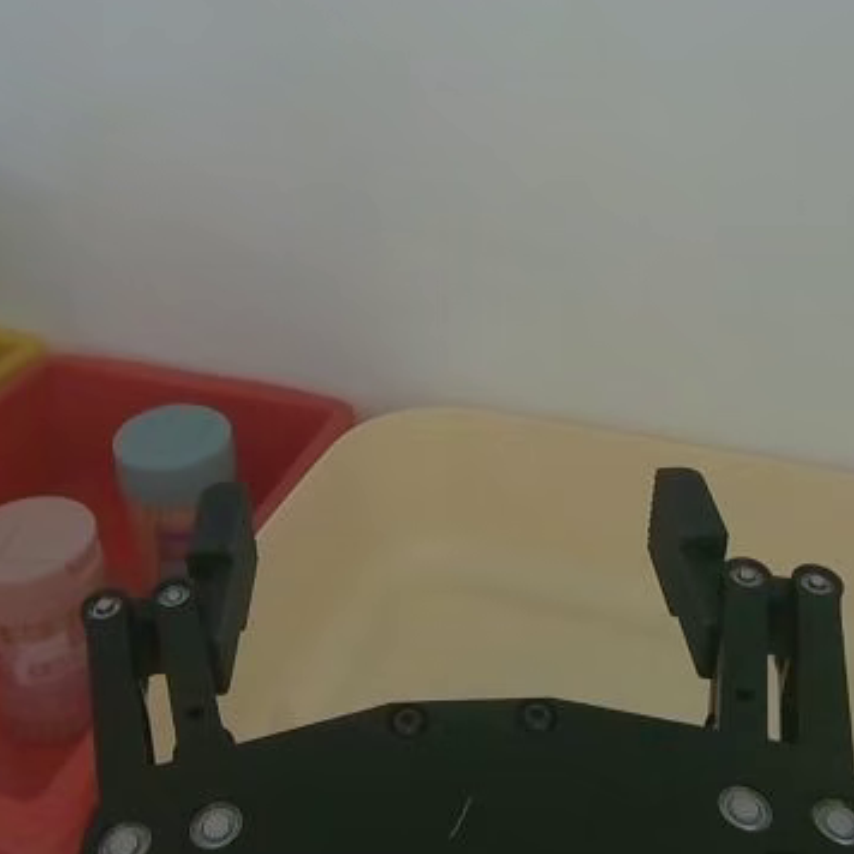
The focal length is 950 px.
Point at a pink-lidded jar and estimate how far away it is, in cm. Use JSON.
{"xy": [29, 557], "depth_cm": 32.7}
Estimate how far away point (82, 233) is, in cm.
47.5
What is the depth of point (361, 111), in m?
0.403
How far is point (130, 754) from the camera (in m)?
0.125
